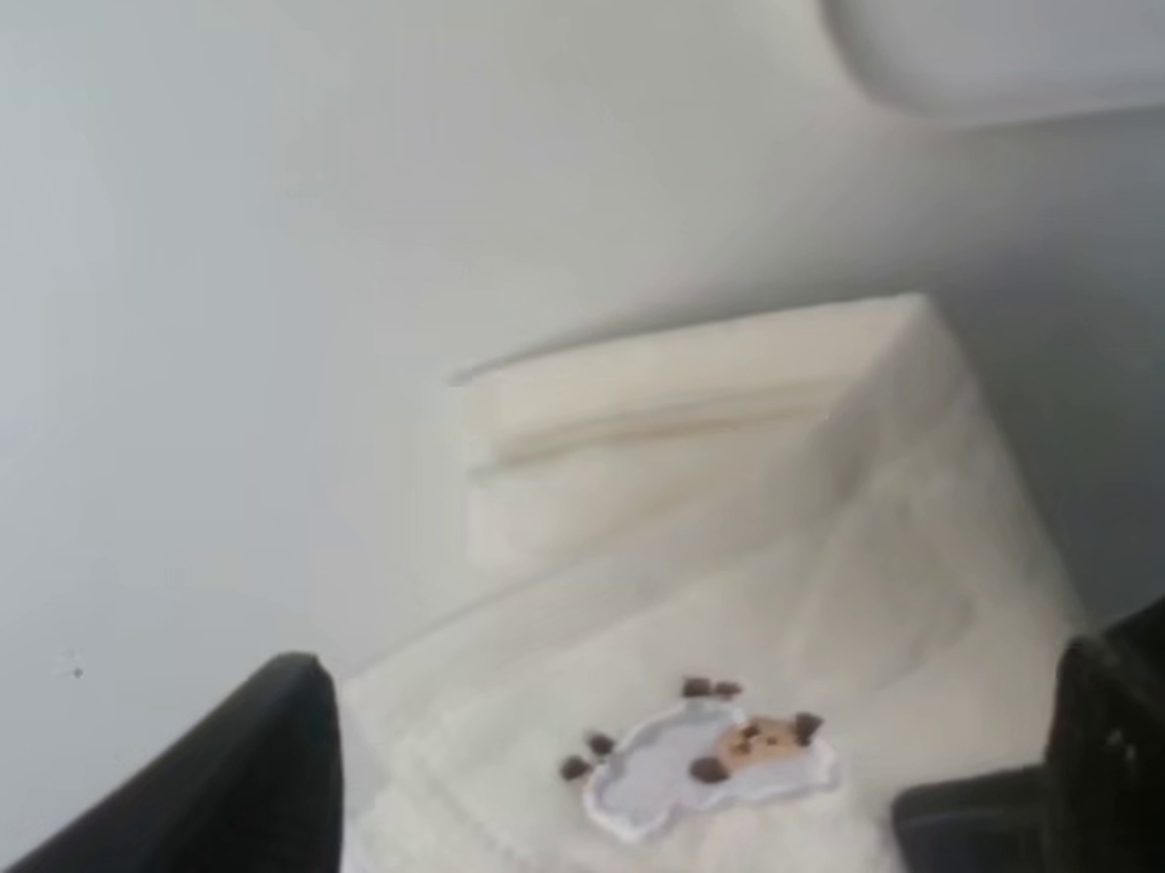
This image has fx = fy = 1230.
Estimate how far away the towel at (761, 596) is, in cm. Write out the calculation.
Real size: about 15.5 cm
Edges: (431, 628), (1060, 568)
Apparent size = sqrt((1060 - 431)^2 + (628 - 568)^2) = 632 px
Distance = focal length * real size / apparent size = 1230 * 15.5 / 632 = 30.2 cm
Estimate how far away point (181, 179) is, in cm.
25.1
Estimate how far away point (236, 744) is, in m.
0.092
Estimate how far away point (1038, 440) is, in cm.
30.1
